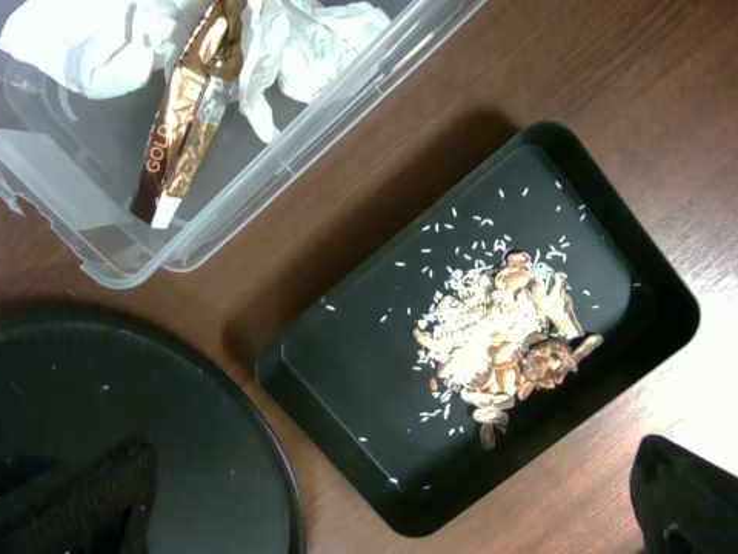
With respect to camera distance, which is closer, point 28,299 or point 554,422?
point 554,422

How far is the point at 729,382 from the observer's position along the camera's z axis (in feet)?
1.234

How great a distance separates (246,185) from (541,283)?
220 mm

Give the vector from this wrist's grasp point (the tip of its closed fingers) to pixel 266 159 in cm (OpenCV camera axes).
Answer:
(-5.9, -9.8, 17.7)

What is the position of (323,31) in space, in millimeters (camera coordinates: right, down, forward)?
(-29, -160, 325)

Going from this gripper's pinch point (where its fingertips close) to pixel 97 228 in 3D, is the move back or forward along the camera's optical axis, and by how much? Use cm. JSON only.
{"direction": "forward", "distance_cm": 21.3}

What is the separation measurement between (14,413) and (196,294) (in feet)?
0.584

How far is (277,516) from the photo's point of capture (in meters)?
0.408

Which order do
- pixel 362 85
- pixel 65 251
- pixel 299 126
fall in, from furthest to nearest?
pixel 65 251 > pixel 362 85 > pixel 299 126

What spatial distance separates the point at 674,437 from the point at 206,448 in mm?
373

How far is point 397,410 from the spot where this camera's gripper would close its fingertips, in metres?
0.305

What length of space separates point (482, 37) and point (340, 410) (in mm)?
297

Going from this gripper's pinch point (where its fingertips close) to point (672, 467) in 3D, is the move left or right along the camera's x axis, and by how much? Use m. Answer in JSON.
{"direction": "right", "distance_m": 0.046}

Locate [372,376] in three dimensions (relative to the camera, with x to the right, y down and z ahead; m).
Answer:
(0.004, 0.077, 0.389)

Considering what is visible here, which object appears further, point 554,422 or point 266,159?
point 554,422

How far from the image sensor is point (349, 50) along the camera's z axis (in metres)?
0.332

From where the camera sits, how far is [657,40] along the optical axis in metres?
0.344

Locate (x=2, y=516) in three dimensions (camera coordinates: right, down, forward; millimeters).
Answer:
(-45, 30, 63)

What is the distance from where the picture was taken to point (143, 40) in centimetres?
33.0

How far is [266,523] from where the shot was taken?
1.345ft

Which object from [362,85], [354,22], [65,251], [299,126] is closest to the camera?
[299,126]

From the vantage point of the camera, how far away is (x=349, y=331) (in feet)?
1.261

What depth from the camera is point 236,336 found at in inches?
15.42

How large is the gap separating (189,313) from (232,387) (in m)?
0.066

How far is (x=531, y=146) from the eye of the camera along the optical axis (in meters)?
0.356

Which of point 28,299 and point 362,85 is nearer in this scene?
point 362,85

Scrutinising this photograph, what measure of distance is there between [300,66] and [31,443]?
14.30 inches
